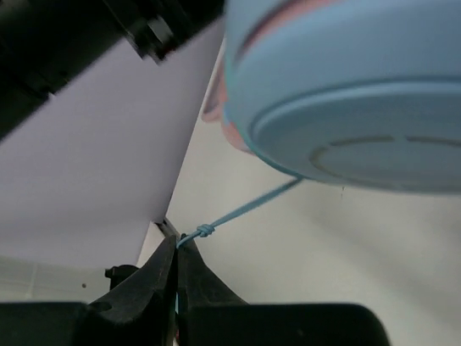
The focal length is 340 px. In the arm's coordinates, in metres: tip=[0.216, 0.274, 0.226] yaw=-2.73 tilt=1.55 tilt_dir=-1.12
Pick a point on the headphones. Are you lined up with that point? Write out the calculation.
Headphones: at (341, 82)
Going straight down, the gripper lands at: (447, 309)
Gap right in the picture ~ 0.099 m (as if seen from straight overhead; perspective puts the point's pixel left of the landing spot)
Gap up in the picture ~ -0.024 m (as if seen from straight overhead; perspective puts the point's pixel above the landing spot)
Picture right, in the arm's axes = (cos(yaw), sin(yaw)) = (cos(-2.73), sin(-2.73)) = (-0.916, -0.400)
Picture up, in the arm's axes = (-sin(yaw), cos(yaw)) = (0.400, -0.916)
Move = gap right * picture right + gap up * picture up = 0.099 * (-0.916, -0.400) + (-0.024) * (0.400, -0.916) = (-0.100, -0.018) m
Goal = tip + move = (0.216, 0.274) + (-0.100, -0.018) = (0.116, 0.256) m
Length of the move = sqrt((-0.100)**2 + (-0.018)**2) = 0.102 m
Lined up (within 0.02 m)? 0.102 >= 0.02, so no
